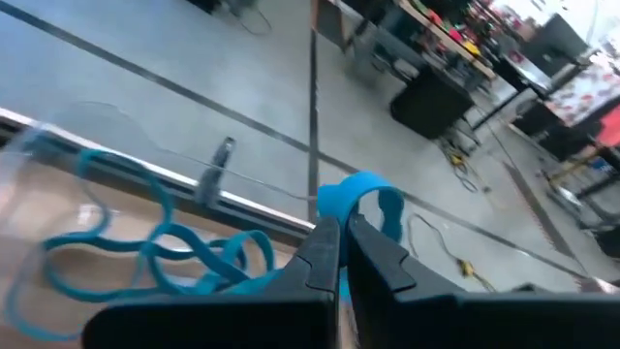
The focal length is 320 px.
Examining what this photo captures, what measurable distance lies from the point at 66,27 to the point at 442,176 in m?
2.925

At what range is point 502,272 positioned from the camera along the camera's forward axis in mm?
2482

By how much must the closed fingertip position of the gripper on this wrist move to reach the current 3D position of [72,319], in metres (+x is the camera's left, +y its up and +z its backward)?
(0.179, -0.081, -0.105)

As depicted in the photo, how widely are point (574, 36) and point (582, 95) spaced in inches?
60.21

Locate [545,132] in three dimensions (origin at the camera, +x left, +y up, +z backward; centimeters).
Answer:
(-338.5, 62.2, -458.1)

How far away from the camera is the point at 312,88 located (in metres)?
2.596

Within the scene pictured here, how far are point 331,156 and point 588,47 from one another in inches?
116.95

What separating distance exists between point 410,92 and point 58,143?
3.116 m

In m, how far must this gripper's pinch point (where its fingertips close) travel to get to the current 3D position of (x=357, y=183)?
0.017

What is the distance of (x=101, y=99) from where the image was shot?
1398 millimetres

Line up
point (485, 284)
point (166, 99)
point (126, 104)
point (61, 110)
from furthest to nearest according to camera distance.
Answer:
point (485, 284) > point (166, 99) > point (126, 104) > point (61, 110)

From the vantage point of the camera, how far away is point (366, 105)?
9.926 feet

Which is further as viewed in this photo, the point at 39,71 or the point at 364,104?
the point at 364,104

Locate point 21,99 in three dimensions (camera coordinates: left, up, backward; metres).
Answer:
(1.135, 0.290, -1.200)

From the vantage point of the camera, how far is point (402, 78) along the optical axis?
330.6 cm

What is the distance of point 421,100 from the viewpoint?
2.984 meters

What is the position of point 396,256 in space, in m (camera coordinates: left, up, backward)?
(-0.019, -0.019, -0.073)

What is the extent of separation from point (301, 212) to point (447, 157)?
2.280 metres

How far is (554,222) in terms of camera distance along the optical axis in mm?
3962

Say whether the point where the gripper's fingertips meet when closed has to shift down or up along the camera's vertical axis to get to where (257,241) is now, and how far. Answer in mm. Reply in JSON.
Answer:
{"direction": "down", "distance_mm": 49}

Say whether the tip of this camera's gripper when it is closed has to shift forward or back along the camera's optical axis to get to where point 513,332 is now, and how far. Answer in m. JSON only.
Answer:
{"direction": "back", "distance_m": 0.074}

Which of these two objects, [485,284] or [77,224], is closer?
[77,224]

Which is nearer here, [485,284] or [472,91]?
[485,284]

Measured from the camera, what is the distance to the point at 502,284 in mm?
2365

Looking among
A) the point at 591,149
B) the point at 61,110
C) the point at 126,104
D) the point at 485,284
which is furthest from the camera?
the point at 591,149

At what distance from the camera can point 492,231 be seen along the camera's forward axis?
112.10 inches

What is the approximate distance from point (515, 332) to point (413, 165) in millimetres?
2892
